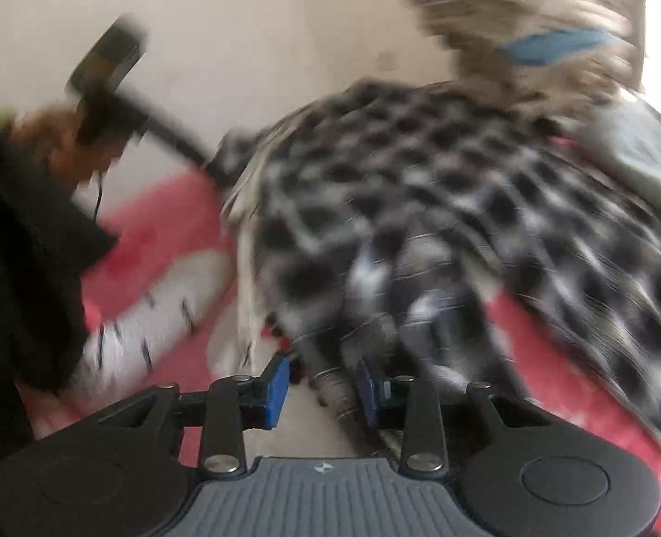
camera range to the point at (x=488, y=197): 27.7 centimeters
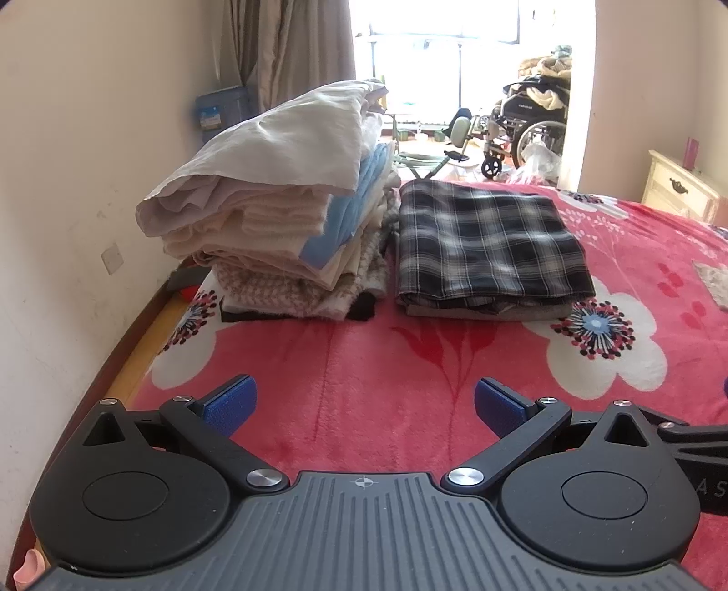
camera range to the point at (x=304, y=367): 35.1 centimeters
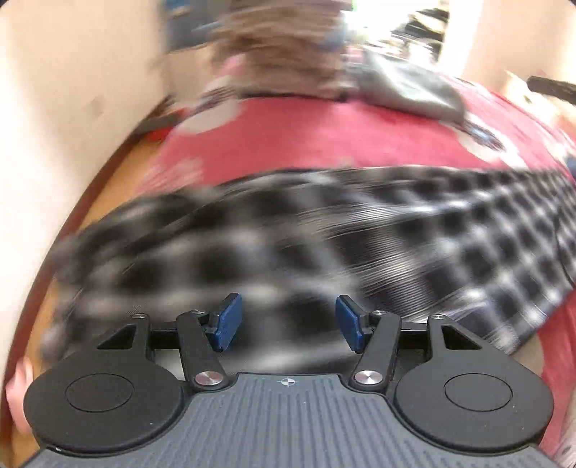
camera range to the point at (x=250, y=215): 22.7 centimeters
